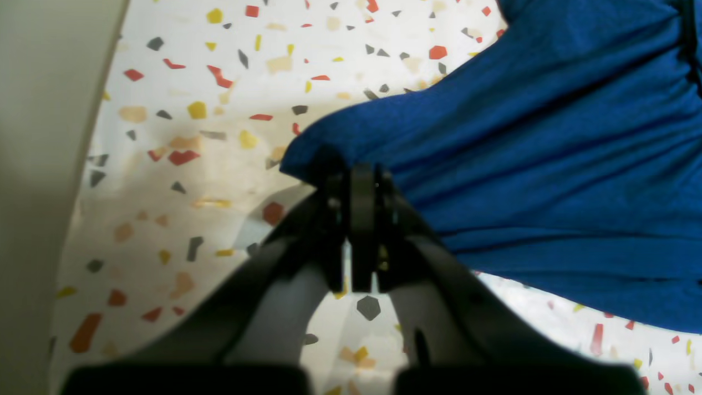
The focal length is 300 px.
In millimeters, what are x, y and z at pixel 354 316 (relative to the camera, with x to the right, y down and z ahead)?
(2, 73, 185)

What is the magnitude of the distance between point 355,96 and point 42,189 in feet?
0.659

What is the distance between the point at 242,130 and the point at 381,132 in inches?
3.66

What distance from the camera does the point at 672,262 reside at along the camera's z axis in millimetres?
199

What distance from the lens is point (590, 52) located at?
0.717 ft

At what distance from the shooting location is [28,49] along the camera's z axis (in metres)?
0.191

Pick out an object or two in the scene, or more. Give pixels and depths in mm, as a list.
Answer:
- blue fabric (550, 163): 202 mm

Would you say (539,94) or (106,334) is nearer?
(106,334)

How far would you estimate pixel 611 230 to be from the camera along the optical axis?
0.204 meters

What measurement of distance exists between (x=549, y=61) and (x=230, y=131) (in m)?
0.231

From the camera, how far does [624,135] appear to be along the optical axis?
21.3 cm

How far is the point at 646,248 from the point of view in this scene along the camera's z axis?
0.654 ft

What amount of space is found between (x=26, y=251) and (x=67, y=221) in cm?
2.6

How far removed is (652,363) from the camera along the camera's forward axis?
20.3 centimetres

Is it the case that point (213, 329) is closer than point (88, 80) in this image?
Yes

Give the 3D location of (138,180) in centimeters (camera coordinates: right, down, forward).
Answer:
(-12.7, -1.0, 18.1)

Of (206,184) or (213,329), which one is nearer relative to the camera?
(213,329)

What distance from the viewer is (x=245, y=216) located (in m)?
0.190
